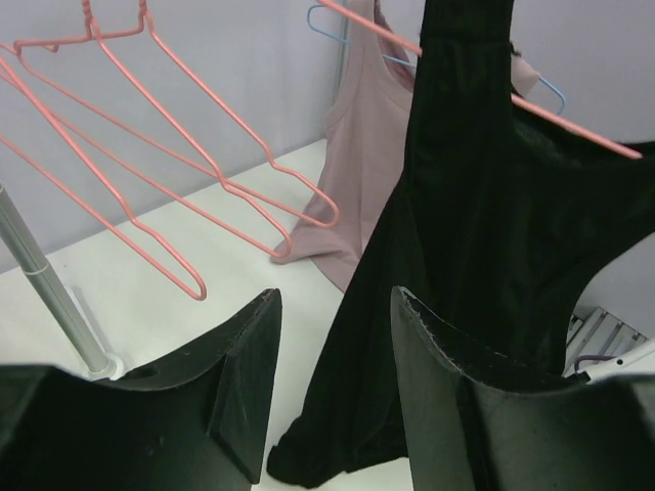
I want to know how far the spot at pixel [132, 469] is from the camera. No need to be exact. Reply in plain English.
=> The distance between the lens and the spot at pixel [132, 469] is 5 cm.
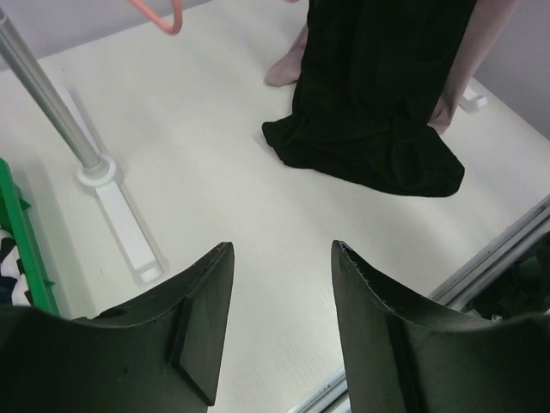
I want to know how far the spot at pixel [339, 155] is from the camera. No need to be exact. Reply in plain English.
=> The distance between the lens and the spot at pixel [339, 155] is 53 cm.
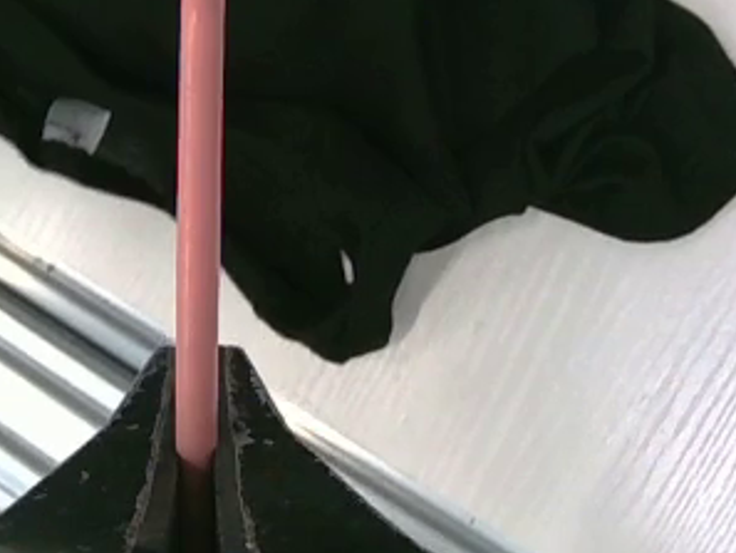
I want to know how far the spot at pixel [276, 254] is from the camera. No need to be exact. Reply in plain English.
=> The distance between the lens and the spot at pixel [276, 254] is 34 cm.
